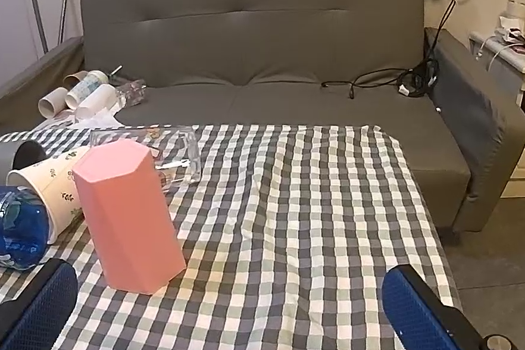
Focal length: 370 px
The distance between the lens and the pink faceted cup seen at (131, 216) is 0.22 metres.
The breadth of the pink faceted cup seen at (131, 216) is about 0.06 metres.
